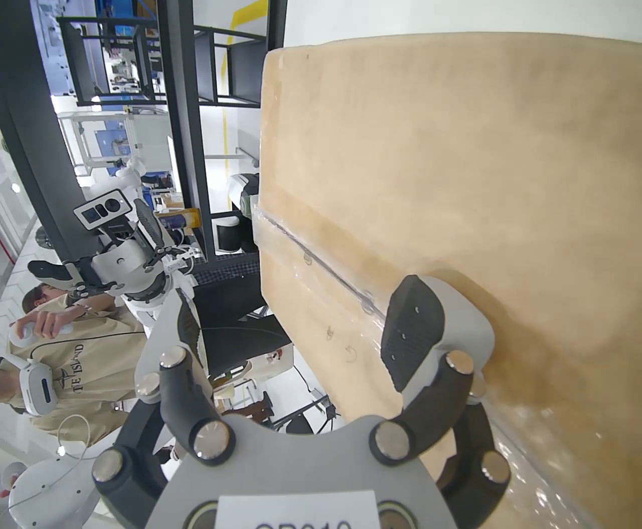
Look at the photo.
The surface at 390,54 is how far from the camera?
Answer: 9.6 centimetres
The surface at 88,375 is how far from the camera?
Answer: 62.6 centimetres
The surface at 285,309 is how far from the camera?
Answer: 24.6 centimetres
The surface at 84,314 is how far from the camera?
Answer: 70.8 centimetres
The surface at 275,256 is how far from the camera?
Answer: 23.6 centimetres
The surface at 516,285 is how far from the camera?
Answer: 7.9 centimetres
